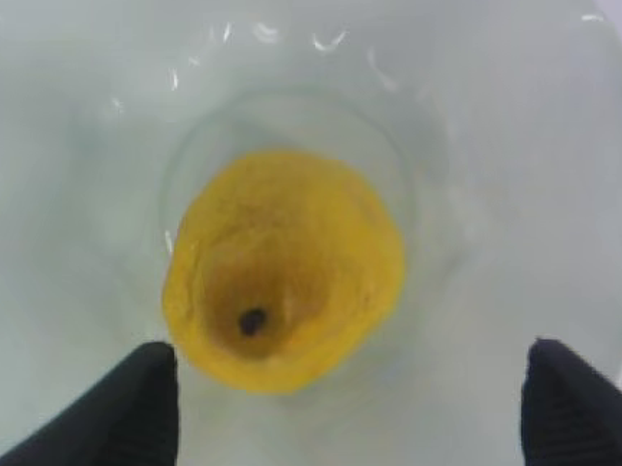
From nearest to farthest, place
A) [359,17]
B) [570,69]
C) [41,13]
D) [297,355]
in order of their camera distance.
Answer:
[297,355]
[41,13]
[570,69]
[359,17]

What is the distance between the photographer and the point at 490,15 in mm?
230

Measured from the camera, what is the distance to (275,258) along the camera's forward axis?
0.556 feet

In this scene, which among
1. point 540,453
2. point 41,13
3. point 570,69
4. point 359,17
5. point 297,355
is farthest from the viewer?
point 359,17

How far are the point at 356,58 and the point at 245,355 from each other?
0.131m

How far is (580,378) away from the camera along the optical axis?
101mm

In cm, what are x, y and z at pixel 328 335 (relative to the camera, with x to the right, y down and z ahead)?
(0.5, 2.6, 18.2)

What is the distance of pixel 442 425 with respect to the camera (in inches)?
10.15

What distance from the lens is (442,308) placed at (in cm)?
25.8

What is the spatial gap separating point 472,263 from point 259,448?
9.9cm

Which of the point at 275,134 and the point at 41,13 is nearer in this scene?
the point at 41,13

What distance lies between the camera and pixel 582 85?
0.737 ft

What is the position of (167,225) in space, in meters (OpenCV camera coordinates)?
(-0.049, -0.003, 0.246)

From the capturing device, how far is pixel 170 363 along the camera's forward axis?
114 mm

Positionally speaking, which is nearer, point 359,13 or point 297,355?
point 297,355

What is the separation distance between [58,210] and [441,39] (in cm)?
13.9

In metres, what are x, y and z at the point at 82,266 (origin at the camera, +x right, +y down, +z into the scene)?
(-0.073, 0.011, 0.232)

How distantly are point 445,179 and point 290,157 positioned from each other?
0.059 meters

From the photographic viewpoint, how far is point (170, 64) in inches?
9.50

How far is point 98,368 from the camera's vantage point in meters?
0.219

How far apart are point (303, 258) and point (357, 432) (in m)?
0.103

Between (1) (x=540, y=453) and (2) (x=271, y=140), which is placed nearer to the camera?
(1) (x=540, y=453)

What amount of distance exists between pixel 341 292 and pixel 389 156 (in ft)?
0.300
